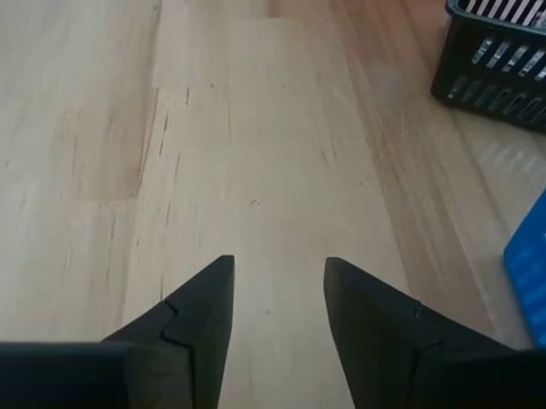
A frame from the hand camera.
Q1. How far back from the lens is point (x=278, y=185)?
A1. 16.8 centimeters

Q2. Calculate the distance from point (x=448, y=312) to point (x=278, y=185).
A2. 8.5 centimeters

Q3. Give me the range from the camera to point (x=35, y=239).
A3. 14.6 centimeters

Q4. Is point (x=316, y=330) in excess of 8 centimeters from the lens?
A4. yes

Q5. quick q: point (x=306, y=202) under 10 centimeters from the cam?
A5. no

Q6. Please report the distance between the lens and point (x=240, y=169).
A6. 17.2 centimeters

